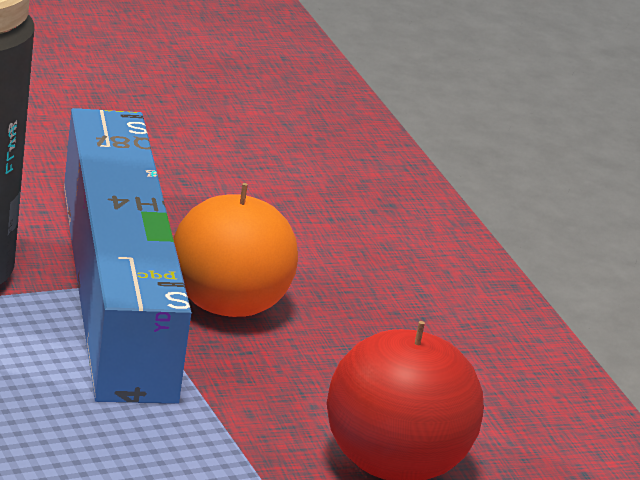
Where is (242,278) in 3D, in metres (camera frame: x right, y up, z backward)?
(-0.036, -0.018, -0.860)

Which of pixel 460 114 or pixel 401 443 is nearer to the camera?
pixel 401 443

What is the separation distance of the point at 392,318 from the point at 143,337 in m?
0.161

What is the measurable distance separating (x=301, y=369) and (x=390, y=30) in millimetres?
2891

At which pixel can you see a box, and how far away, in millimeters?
(124, 260), 825 millimeters

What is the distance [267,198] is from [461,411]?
27.7 cm

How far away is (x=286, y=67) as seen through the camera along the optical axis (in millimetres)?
1177

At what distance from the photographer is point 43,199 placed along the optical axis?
0.970 meters

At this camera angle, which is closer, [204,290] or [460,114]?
[204,290]

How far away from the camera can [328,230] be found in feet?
3.237

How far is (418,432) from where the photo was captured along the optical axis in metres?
0.756

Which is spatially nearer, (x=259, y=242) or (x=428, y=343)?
(x=428, y=343)

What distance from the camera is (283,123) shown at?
3.610 feet

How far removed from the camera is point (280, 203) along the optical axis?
1007mm

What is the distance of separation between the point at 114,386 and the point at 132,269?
0.052 metres

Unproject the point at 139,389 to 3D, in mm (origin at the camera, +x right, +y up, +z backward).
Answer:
(-78, -64, -808)

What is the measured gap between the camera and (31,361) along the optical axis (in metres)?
0.829

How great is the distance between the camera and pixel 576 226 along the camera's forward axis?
3041 millimetres
